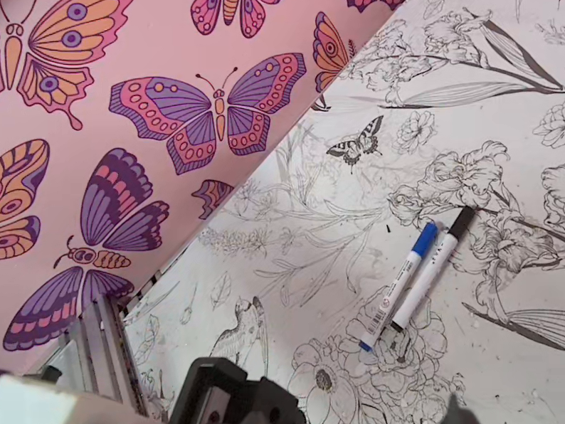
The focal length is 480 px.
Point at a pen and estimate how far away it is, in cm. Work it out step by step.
Location: (430, 228)
Opposite edges: (362, 348), (434, 223)
Size in the image = √((434 - 362)² + (348 - 223)²) = 144 px
True size ≈ 13.7 cm
Depth = focal length × true size / size in the image = 480 × 13.7 / 144 = 45.7 cm
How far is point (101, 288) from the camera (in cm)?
74.6
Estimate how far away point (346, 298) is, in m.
0.52
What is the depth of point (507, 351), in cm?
40.8
